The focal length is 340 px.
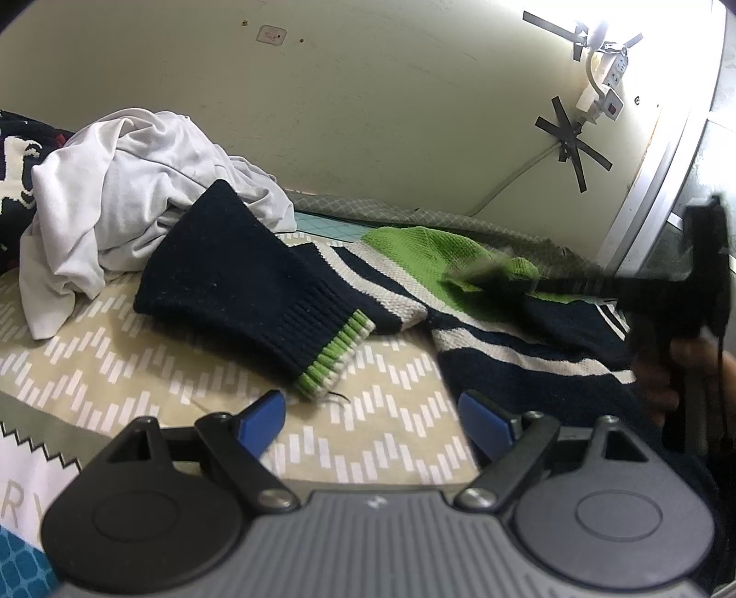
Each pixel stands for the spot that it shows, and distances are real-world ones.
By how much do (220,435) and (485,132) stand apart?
51.7cm

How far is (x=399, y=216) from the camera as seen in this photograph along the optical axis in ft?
1.443

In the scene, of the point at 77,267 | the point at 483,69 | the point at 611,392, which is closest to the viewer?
the point at 77,267

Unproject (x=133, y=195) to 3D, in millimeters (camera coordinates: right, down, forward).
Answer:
(-139, -70, 157)

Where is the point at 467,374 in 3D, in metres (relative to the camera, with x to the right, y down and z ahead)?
(0.059, 0.037, 0.208)

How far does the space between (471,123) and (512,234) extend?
0.192 meters

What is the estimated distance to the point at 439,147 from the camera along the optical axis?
0.447 meters

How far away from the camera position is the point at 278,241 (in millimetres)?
203

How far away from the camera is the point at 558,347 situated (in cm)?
28.9

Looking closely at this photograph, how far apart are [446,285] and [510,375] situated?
116mm

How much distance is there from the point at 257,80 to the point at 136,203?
28.6 centimetres

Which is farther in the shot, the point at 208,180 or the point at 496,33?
the point at 496,33

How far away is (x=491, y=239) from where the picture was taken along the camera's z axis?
514 mm

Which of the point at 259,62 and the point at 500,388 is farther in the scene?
the point at 259,62

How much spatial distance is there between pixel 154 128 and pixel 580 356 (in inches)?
15.36

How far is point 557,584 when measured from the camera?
0.114 ft

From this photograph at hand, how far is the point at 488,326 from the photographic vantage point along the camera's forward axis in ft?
0.913

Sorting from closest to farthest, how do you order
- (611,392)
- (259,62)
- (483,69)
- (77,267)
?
1. (77,267)
2. (611,392)
3. (259,62)
4. (483,69)

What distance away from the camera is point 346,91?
0.373 meters

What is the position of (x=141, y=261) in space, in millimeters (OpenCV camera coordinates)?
(-145, -34, 180)

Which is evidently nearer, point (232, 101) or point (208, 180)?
point (208, 180)

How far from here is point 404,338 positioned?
235 millimetres

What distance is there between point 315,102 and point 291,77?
0.048 meters
